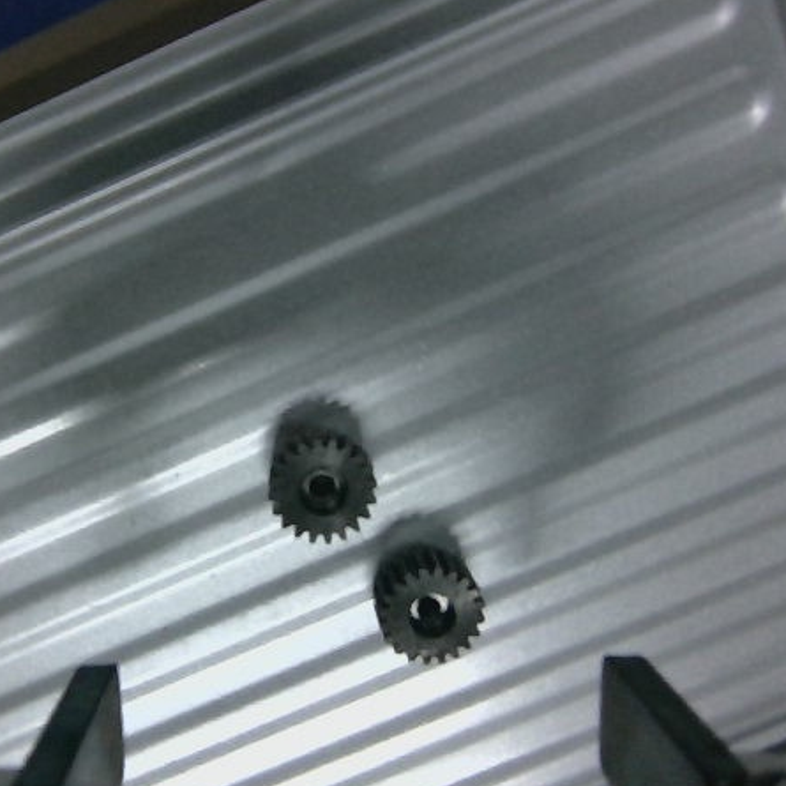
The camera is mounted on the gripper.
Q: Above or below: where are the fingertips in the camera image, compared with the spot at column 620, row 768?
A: Above
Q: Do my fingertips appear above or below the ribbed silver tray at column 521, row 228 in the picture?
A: Below
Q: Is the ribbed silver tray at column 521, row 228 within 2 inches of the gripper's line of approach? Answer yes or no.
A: No
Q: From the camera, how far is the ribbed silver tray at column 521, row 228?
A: Around 6.5 inches
